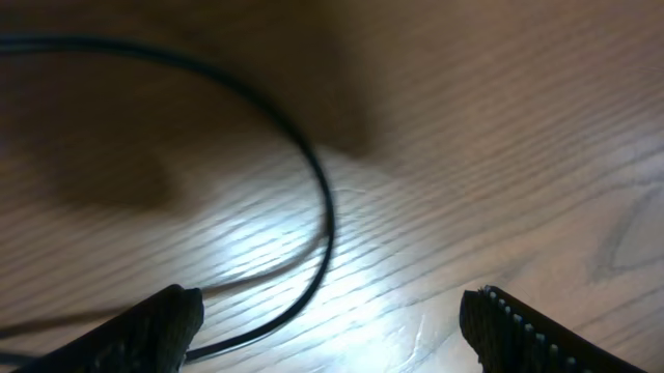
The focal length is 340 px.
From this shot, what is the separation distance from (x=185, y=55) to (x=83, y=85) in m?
0.032

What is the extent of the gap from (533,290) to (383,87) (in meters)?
0.135

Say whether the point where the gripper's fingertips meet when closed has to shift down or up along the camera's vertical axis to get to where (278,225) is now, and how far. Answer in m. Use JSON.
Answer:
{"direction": "up", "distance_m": 0.019}

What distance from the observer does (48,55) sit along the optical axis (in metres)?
0.100

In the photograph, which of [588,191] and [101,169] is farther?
[588,191]

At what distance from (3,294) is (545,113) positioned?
0.723 feet

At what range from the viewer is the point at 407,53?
0.126 meters

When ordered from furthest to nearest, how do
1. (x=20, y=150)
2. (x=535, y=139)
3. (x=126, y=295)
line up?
(x=535, y=139) → (x=126, y=295) → (x=20, y=150)

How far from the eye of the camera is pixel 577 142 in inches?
6.14

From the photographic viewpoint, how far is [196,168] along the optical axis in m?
0.119

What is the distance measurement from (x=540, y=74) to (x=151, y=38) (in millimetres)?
149

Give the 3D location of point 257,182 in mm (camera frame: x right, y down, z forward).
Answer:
(-29, -2, 125)

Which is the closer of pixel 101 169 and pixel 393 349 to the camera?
pixel 101 169

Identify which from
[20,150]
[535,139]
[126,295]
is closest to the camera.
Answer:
[20,150]

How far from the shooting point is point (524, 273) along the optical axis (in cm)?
17.1

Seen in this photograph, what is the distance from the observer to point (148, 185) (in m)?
0.117

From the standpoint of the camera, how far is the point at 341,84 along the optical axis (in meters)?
0.123

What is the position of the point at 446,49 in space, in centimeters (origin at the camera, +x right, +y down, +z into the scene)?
(4.3, -5.3, 12.9)

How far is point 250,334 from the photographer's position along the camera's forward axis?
142 millimetres

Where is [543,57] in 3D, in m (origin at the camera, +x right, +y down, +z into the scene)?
(0.087, -0.054, 0.139)

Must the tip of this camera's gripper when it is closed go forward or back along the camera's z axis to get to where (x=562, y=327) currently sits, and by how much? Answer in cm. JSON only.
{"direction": "back", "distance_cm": 2.5}

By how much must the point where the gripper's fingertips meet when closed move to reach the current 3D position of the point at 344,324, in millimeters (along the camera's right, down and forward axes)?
(6, 29, 57)

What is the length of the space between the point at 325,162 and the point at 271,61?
41mm

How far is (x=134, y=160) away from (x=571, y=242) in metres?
0.203

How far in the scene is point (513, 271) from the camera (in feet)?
0.553

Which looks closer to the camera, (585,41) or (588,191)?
(585,41)

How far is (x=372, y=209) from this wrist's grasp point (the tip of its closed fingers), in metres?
0.054
